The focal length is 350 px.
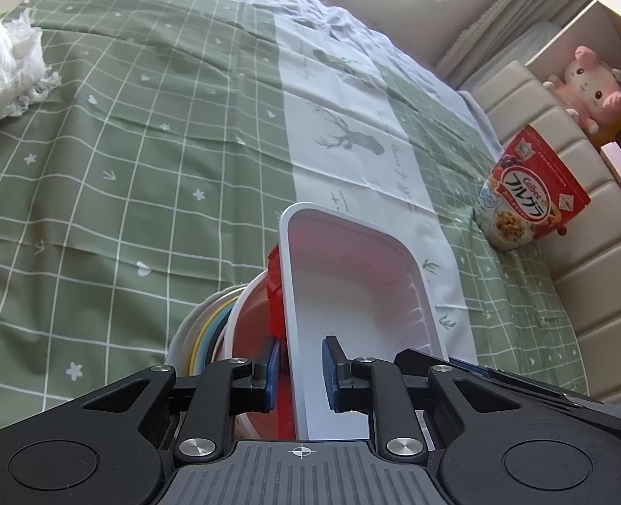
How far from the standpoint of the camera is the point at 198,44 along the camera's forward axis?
509 mm

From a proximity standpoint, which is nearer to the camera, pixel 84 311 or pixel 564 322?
pixel 84 311

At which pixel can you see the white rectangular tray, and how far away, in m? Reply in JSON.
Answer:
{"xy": [360, 306], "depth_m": 0.221}

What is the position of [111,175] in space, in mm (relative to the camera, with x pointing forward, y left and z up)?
(312, 202, 80)

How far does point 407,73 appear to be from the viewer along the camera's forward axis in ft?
3.437

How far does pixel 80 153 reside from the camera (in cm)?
29.3

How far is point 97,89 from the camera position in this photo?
1.125 ft

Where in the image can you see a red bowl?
[254,325]

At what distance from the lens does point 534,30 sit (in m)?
1.459

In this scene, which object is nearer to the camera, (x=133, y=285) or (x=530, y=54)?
(x=133, y=285)

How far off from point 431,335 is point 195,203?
26.9 cm

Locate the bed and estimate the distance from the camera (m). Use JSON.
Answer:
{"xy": [111, 184], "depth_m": 0.307}

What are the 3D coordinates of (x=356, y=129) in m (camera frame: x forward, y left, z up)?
(0.622, -0.086, 0.228)

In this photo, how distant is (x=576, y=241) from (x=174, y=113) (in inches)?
41.31

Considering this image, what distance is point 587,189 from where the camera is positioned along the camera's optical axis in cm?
81.9

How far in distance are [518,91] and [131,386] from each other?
1.529 m

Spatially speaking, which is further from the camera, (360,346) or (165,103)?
(165,103)

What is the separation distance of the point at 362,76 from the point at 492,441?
0.855m

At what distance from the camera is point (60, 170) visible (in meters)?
0.271

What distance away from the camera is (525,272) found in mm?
767
